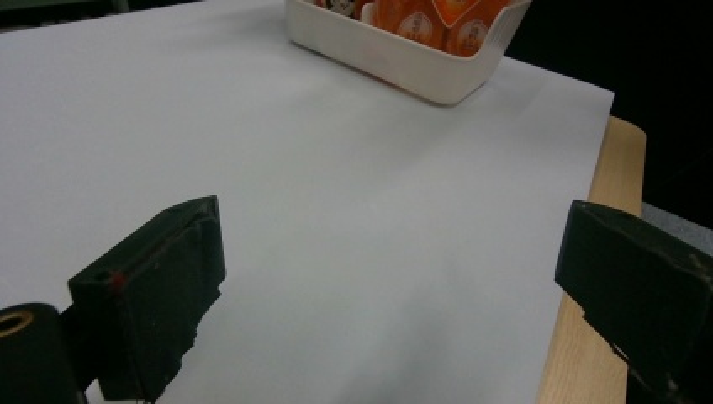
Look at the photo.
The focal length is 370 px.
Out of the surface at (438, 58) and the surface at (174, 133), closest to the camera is the surface at (174, 133).
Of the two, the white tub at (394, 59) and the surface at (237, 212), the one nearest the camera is the surface at (237, 212).
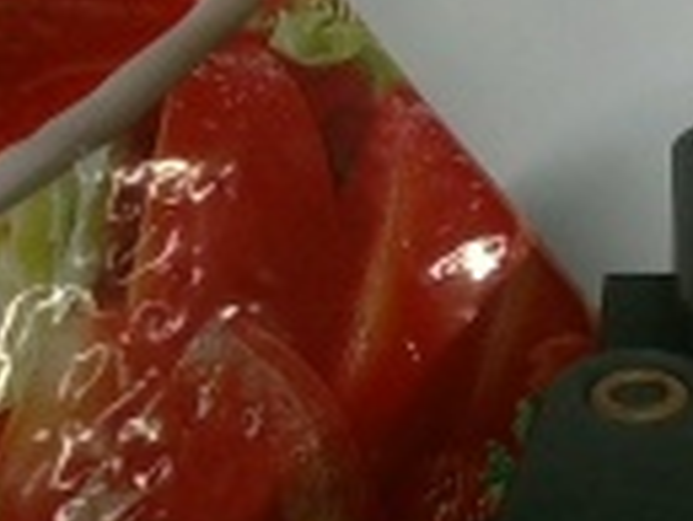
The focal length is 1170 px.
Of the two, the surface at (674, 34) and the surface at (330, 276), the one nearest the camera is the surface at (330, 276).
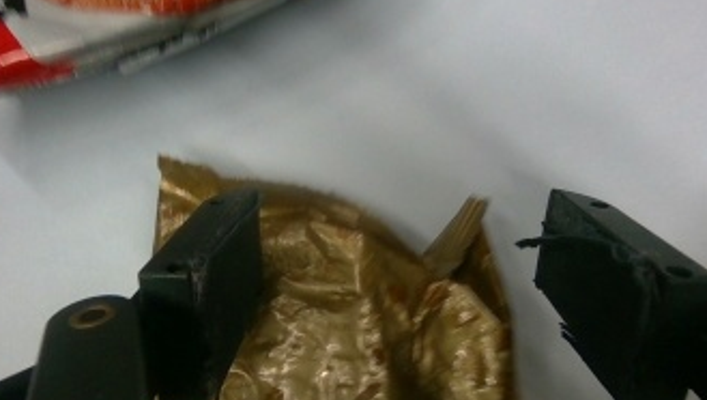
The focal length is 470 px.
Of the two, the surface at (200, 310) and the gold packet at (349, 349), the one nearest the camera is the surface at (200, 310).
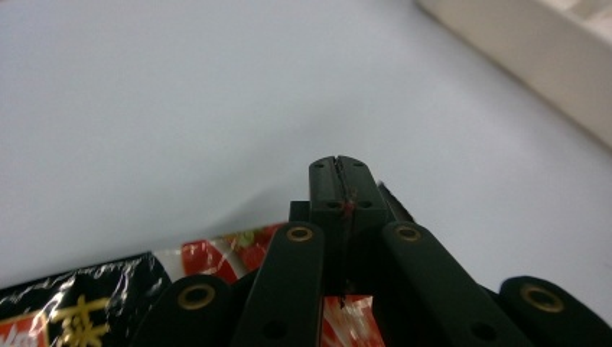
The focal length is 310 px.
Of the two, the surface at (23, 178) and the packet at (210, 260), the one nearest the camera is the packet at (210, 260).
